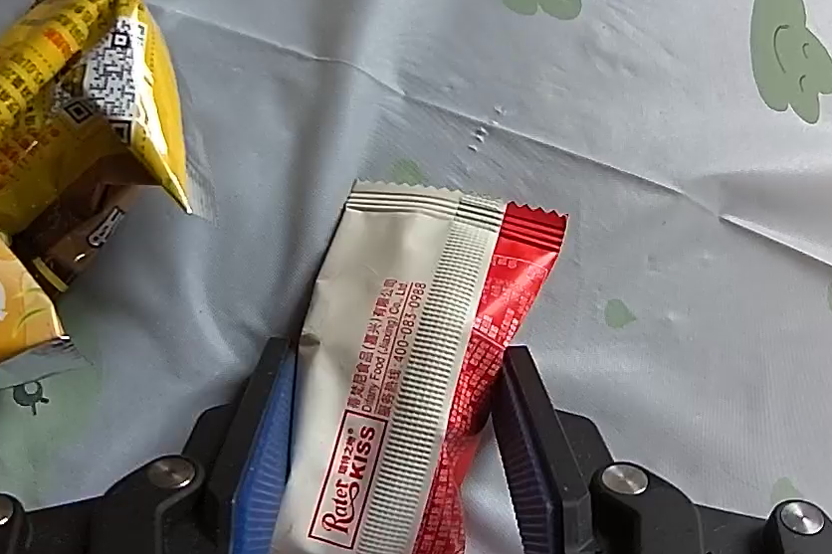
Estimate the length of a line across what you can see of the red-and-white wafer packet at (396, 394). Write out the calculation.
True size ≈ 3.3 cm
Edge pixels: (296, 367), (472, 415)
Apparent size = √((472 − 296)² + (415 − 367)²) = 182 px
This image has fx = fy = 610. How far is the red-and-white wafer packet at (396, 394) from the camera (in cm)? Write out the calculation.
Distance from the camera = focal length × true size / apparent size = 610 × 3.3 / 182 = 11.1 cm
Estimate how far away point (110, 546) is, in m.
0.060
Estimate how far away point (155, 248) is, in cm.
12.3
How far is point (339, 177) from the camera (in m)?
0.136
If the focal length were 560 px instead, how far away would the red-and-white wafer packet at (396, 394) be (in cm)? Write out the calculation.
Distance from the camera = focal length × true size / apparent size = 560 × 3.3 / 182 = 10.2 cm
